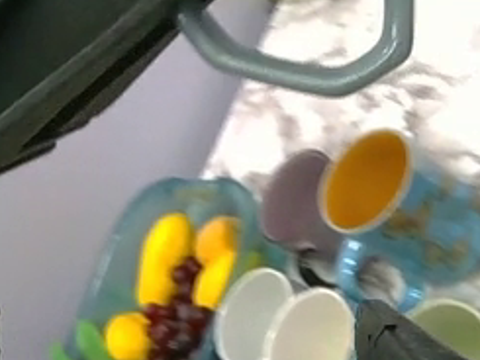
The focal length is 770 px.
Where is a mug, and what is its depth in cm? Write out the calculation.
Location: (404, 214)
Opposite edges: (325, 175), (458, 279)
Size in pixels = sqrt((458 - 325)^2 + (279 - 175)^2) = 169 px
True size ≈ 12.9 cm
Distance = focal length * true size / size in pixels = 770 * 12.9 / 169 = 58.8 cm
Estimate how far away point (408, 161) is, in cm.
53.8
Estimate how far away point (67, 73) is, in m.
0.16
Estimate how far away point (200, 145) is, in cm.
100.1
